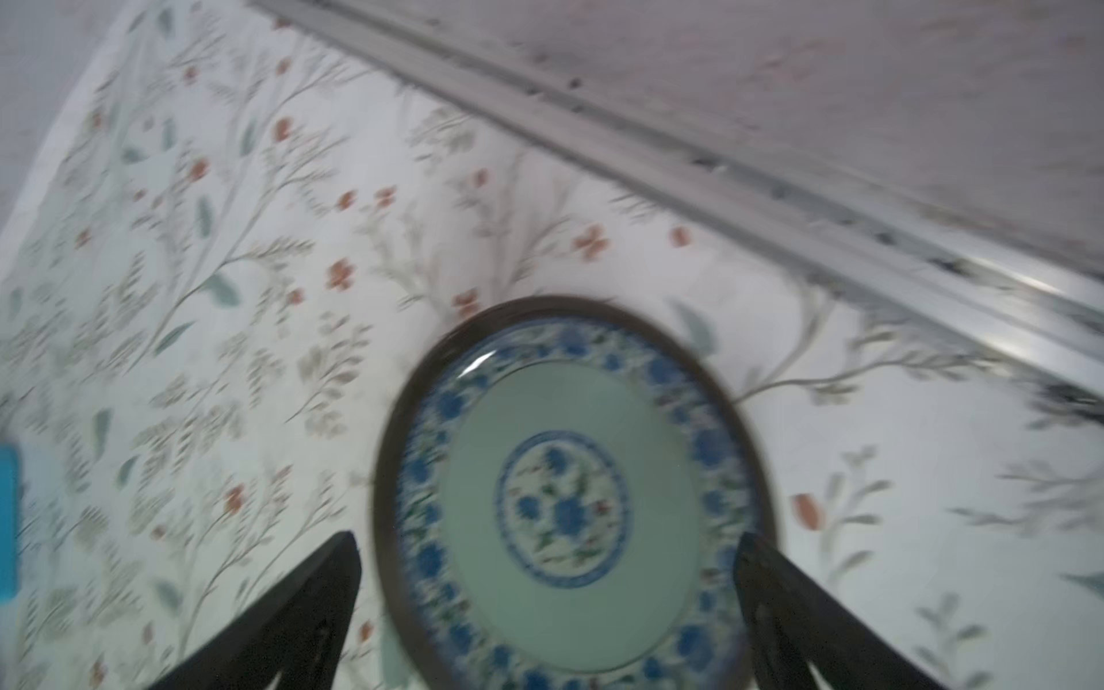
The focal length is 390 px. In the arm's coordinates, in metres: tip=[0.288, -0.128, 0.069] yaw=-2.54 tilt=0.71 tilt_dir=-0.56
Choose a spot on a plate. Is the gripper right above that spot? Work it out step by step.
Plate: at (567, 507)
Spot straight below the gripper: (598, 506)
Gap right in the image ≈ -0.013 m
Gap up in the image ≈ -0.001 m
Image right, in the arm's axes = (cos(yaw), sin(yaw)) = (cos(-2.54), sin(-2.54)) = (-0.824, -0.566)
Image up, in the arm's axes = (-sin(yaw), cos(yaw)) = (0.566, -0.824)
Move = gap right × image right + gap up × image up = -0.013 × (-0.824, -0.566) + (-0.001) × (0.566, -0.824) = (0.010, 0.008) m
Goal = tip + move = (0.288, -0.128) + (0.010, 0.008) = (0.298, -0.120) m
Length of the move = √(0.010² + 0.008²) = 0.013 m
Lined up (within 0.02 m)? 0.013 < 0.02, so yes
